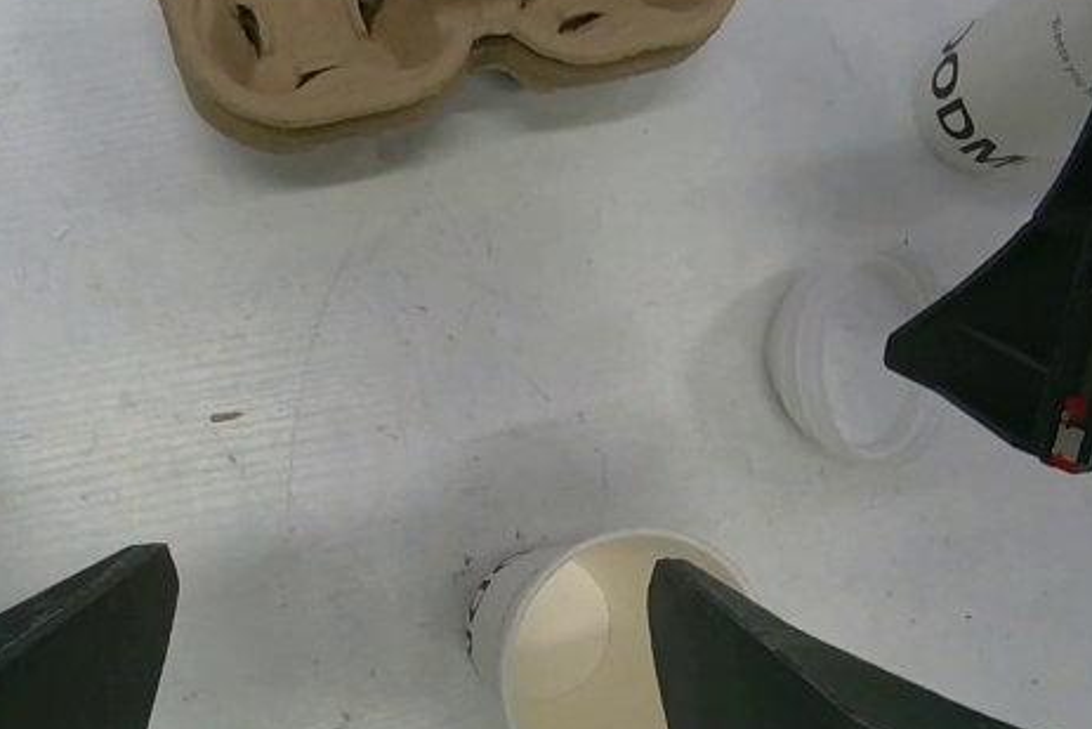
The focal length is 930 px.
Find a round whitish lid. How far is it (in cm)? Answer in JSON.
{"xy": [864, 414], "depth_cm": 40.7}
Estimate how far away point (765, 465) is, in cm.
40.9
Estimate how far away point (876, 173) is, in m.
0.42
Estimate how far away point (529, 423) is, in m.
0.39
